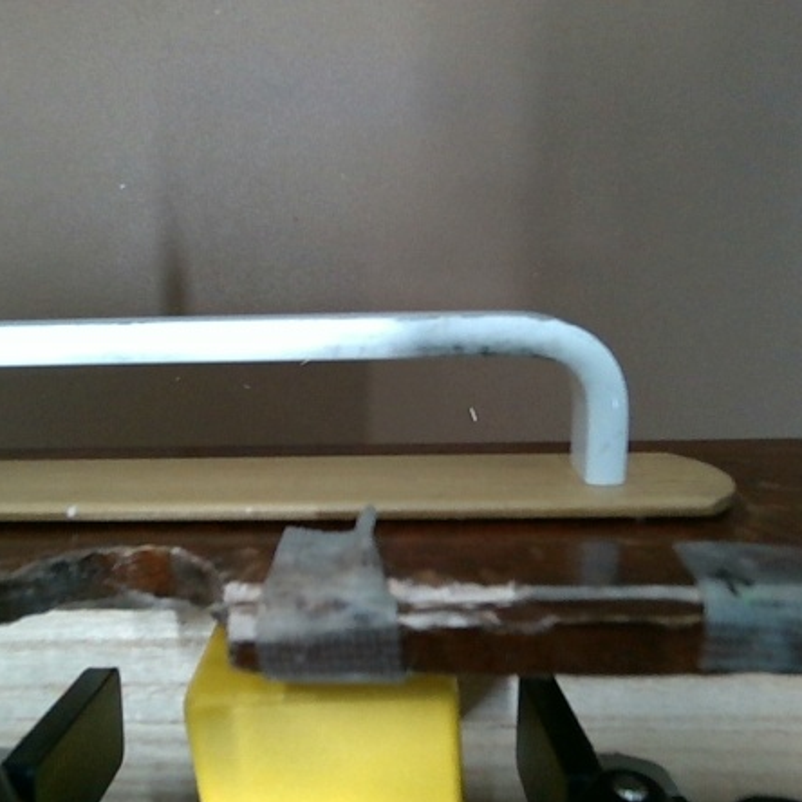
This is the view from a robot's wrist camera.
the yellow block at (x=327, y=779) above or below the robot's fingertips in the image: Below
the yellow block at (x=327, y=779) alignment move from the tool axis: Right: 0.2 centimetres and down: 0.2 centimetres
